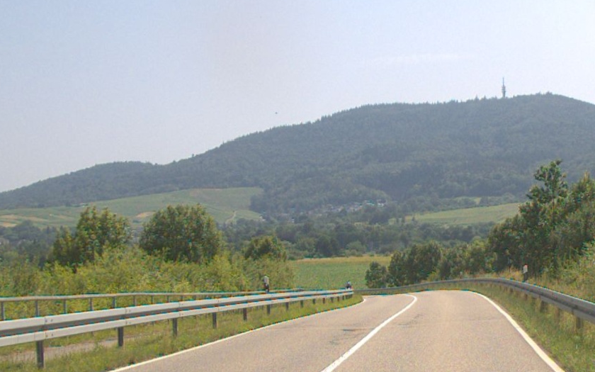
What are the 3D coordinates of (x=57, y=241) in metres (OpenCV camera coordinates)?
(-9.32, 2.11, 46.39)

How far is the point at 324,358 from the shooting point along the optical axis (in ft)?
57.3

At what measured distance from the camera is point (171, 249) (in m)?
59.8

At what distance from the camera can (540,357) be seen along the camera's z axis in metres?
16.3

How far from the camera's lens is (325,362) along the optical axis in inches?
654

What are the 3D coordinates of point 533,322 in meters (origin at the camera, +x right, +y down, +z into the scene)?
(4.79, 2.65, 22.96)

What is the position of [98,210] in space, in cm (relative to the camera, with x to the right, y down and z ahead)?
(-771, 94, 4604)

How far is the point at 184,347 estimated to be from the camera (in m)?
20.9

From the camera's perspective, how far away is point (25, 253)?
3317 centimetres

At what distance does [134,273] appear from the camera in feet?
136

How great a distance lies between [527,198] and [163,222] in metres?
19.2

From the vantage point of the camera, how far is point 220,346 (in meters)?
21.1

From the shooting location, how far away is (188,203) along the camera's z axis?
61.8 metres

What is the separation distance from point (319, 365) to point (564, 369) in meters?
3.54
